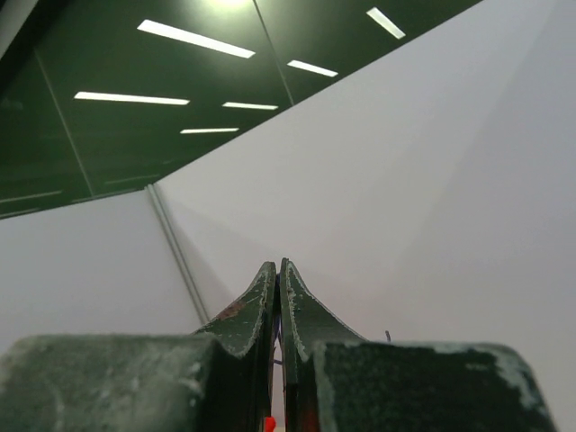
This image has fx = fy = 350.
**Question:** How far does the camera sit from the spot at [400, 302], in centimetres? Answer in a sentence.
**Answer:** The distance between the lens and the spot at [400, 302] is 88.4 cm.

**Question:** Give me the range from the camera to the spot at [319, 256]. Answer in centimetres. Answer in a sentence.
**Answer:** The estimated depth of the spot at [319, 256] from the camera is 97.4 cm.

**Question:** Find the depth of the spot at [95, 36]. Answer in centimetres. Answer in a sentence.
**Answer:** In this image, the depth of the spot at [95, 36] is roughly 230.4 cm.

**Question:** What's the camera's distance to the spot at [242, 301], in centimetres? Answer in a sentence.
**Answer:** The spot at [242, 301] sits 9.6 cm from the camera.

